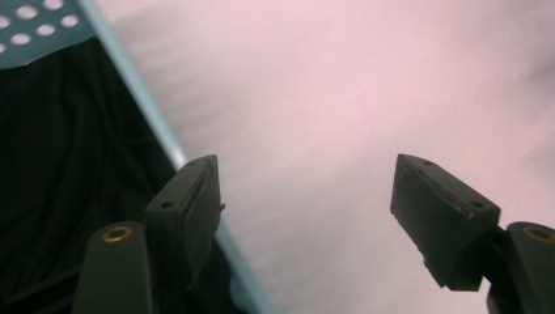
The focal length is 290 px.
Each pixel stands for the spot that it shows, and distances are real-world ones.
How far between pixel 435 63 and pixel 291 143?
0.510ft

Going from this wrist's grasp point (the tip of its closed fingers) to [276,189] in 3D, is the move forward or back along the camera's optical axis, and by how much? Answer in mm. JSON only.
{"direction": "forward", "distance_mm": 101}

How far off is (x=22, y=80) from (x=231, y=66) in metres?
0.137

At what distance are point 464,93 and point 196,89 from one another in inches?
9.25

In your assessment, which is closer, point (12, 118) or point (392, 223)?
point (12, 118)

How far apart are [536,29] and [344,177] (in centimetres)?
25.6

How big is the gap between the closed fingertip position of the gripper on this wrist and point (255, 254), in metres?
0.115

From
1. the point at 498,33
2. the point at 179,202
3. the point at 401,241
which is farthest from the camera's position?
the point at 498,33

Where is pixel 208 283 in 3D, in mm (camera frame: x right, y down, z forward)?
(-47, 86, 193)

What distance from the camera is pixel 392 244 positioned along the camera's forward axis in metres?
0.226

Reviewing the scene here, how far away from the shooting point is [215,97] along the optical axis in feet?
0.706

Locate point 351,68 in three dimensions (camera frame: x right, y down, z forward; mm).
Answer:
(62, -75, 239)

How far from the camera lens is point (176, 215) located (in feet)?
0.223

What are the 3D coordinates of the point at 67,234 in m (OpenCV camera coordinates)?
(-0.135, 0.050, 0.180)

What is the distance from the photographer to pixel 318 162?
0.734 ft

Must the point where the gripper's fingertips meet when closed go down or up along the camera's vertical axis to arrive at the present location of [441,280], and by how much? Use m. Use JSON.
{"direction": "down", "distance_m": 0.026}

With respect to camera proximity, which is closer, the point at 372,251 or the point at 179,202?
the point at 179,202

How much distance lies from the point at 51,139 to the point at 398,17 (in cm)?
29.0

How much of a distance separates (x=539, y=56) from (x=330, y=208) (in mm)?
265

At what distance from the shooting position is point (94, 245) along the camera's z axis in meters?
0.061

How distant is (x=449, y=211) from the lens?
2.88 inches

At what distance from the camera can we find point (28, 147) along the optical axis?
0.182 metres

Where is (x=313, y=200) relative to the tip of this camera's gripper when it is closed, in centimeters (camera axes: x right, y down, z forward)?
(1.8, 2.6, 10.5)

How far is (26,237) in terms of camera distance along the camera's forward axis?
17.6 centimetres

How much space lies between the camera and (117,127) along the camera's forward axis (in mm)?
194

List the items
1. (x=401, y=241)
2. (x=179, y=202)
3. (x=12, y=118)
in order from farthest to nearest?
(x=401, y=241), (x=12, y=118), (x=179, y=202)
